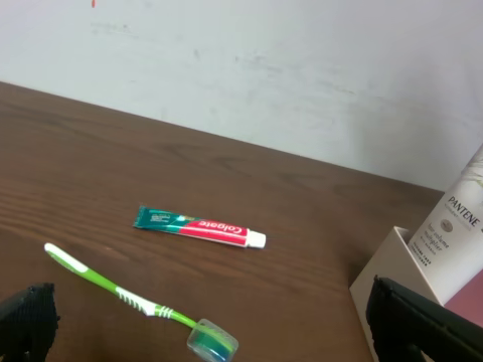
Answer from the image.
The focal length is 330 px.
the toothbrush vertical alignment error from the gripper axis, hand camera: 5.9 inches down.
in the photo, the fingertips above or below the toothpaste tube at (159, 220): Below.
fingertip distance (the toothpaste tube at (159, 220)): 10.7 inches.
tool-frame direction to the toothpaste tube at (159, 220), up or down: Down.
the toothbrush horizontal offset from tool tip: 0.3 inches to the right.
